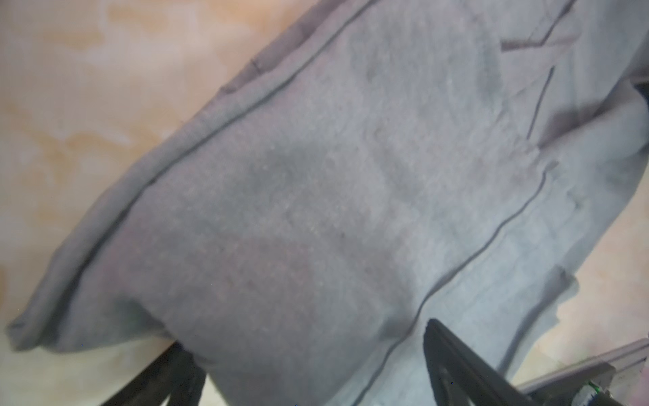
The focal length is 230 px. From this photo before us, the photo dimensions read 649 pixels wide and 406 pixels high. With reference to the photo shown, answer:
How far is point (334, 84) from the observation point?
0.267 ft

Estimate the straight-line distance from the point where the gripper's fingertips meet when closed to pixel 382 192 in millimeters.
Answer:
62

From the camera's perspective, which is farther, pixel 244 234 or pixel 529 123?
pixel 529 123

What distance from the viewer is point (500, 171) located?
113 mm

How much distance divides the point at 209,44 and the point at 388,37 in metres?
0.064

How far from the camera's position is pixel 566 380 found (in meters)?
0.264

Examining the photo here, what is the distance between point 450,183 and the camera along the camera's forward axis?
0.339ft

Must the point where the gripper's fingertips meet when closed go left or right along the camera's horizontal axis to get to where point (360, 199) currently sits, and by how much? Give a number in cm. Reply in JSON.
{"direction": "right", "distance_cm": 1.9}

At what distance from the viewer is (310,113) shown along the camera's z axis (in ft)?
0.265

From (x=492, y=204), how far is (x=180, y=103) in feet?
0.470

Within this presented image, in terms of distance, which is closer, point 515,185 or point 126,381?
point 126,381

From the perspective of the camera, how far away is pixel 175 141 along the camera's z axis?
0.075 m

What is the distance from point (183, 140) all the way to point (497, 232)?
148 millimetres

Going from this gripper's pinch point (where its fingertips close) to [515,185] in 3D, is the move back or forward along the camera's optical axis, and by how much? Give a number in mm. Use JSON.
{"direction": "forward", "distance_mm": 23}

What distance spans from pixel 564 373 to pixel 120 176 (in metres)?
0.445

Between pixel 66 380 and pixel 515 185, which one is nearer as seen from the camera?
pixel 66 380

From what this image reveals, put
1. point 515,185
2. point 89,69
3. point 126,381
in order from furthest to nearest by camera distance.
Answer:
point 515,185
point 126,381
point 89,69

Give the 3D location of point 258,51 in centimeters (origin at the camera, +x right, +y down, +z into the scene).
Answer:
(-2.1, -5.0, 8.0)

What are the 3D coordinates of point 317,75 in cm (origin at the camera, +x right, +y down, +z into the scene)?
(0.0, -4.2, 8.0)

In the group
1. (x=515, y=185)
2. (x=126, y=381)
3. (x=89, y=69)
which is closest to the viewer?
(x=89, y=69)

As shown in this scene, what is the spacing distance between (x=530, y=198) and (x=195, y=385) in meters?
0.176

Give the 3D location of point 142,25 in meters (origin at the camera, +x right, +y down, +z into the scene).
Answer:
(-0.053, -0.051, 0.070)

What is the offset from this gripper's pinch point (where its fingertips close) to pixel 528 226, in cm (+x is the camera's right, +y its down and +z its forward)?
(11.8, -3.9, 3.1)

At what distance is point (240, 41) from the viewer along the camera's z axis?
0.079m

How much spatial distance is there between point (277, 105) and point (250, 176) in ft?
0.084

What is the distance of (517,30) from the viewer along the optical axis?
10.6 centimetres

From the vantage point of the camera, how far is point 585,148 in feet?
0.435
